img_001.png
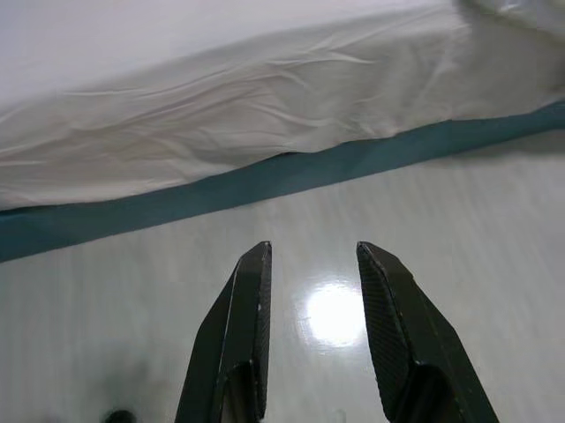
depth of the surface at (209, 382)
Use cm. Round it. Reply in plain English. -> The depth is 7 cm.
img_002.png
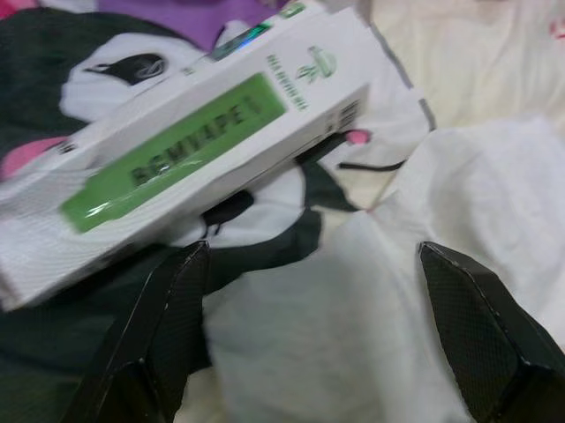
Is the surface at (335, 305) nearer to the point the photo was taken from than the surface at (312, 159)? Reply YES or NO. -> YES.
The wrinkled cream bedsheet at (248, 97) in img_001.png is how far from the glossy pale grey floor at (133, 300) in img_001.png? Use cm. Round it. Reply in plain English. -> 51 cm or so.
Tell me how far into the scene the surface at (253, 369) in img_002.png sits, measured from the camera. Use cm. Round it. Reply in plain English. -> It's roughly 9 cm from the lens.
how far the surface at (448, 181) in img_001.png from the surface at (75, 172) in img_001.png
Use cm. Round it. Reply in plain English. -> roughly 82 cm
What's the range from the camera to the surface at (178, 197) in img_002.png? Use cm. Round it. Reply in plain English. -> The camera is 10 cm from the surface at (178, 197) in img_002.png.
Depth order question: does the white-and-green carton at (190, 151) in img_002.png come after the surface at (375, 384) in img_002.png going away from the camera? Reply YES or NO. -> YES.
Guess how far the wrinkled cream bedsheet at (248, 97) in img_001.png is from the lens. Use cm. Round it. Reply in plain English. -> 48 cm, roughly.
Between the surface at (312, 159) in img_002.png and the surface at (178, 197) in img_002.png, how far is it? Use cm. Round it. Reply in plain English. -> Roughly 6 cm in a straight line.
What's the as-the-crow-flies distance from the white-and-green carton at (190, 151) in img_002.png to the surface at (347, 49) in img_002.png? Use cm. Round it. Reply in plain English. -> Roughly 7 cm.
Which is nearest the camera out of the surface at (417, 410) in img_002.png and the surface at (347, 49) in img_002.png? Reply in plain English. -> The surface at (417, 410) in img_002.png sits closer.
